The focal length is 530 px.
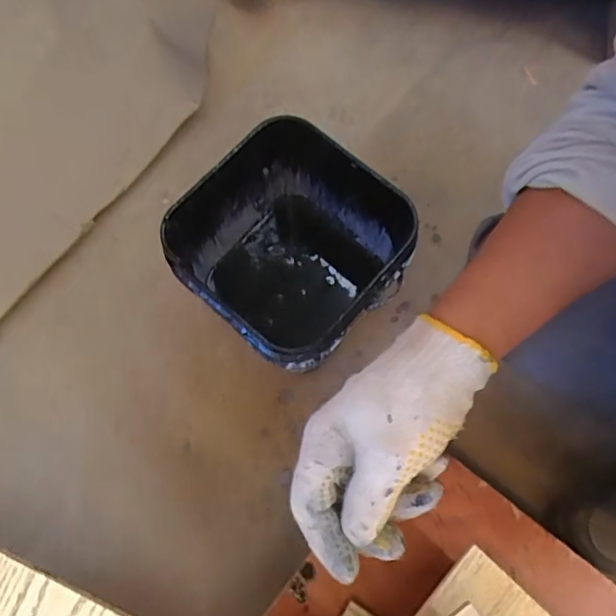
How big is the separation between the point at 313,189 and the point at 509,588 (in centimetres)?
45.8

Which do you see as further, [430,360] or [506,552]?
[506,552]

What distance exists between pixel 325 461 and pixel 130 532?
15.44 inches

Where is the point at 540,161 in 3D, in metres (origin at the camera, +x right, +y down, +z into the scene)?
(0.155, -0.098, 0.350)

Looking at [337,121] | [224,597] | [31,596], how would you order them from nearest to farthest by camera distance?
[31,596]
[224,597]
[337,121]

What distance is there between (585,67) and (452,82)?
0.724 ft

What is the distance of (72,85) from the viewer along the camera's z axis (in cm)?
64.1

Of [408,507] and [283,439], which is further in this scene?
[283,439]

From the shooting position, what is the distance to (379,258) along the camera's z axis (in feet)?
2.114

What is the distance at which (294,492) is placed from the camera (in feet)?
1.042

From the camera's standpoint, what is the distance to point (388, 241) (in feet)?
1.949

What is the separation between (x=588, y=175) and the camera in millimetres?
329

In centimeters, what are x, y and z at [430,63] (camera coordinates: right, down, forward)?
(19.6, -39.1, 83.7)

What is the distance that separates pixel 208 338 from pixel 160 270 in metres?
0.109

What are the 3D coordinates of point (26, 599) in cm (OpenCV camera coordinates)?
(-20.2, 20.8, 37.8)

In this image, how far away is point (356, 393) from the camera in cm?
30.8

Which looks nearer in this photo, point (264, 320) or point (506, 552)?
point (506, 552)

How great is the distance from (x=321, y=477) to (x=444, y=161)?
0.611 m

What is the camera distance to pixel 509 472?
0.623 meters

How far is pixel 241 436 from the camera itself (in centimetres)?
63.9

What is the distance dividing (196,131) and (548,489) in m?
0.660

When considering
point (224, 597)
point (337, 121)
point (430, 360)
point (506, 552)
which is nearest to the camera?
point (430, 360)

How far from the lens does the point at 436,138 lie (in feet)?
2.673
